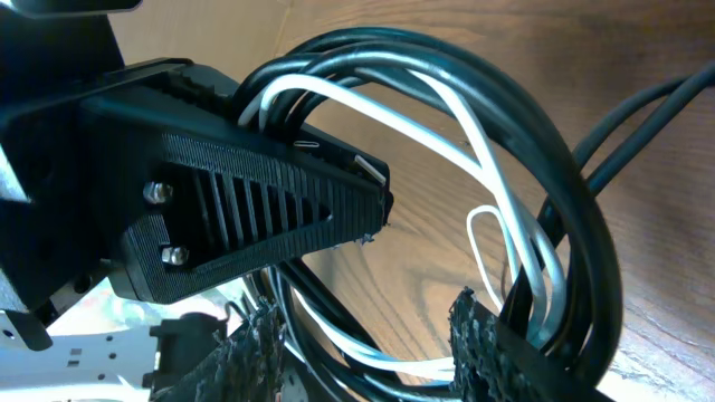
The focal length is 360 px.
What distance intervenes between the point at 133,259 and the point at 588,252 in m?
0.117

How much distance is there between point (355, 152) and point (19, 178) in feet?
0.266

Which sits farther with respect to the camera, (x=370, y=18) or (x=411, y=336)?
(x=370, y=18)

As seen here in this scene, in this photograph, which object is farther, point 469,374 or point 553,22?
point 553,22

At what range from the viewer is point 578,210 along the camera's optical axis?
7.6 cm

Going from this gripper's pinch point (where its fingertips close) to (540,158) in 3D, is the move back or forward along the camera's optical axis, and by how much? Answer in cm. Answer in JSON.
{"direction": "back", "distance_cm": 1.9}

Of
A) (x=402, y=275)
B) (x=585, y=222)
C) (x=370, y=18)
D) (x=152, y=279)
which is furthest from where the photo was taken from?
(x=370, y=18)

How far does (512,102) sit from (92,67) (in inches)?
4.97

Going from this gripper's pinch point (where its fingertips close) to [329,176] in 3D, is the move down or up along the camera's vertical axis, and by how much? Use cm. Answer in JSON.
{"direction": "up", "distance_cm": 4.1}

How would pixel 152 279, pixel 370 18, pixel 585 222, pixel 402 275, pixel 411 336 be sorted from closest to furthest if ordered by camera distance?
pixel 585 222, pixel 152 279, pixel 411 336, pixel 402 275, pixel 370 18

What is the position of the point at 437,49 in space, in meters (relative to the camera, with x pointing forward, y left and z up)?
(0.080, -0.018, 0.033)

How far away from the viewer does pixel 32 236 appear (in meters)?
0.084

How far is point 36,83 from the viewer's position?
0.096m

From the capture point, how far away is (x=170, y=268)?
10.5 centimetres

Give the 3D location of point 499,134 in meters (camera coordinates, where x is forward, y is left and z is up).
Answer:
(0.079, -0.032, 0.014)

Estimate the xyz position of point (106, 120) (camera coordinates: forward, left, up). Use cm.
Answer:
(8.5, 5.8, 1.9)

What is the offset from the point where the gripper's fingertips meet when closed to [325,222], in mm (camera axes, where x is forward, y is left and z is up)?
(7, 8, 28)

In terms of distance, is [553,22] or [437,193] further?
[437,193]

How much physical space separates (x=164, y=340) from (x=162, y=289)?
0.322 meters

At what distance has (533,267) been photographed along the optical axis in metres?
0.084

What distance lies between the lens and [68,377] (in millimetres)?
320

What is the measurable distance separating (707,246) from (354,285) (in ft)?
0.954

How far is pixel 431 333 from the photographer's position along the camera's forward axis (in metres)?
0.292

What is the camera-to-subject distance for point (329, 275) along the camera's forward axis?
44.7 centimetres

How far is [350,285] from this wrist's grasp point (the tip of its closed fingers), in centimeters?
31.4

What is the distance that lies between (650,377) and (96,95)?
0.251 metres

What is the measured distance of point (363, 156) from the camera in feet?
0.370
